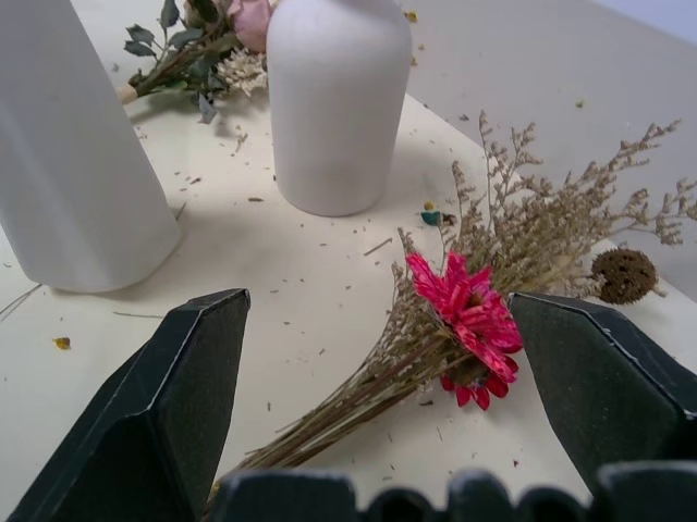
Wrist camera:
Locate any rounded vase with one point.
(337, 99)
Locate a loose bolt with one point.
loose bolt not found
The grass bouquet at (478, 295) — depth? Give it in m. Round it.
0.20 m
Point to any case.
not in frame
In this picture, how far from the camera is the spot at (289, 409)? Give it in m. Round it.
0.21 m
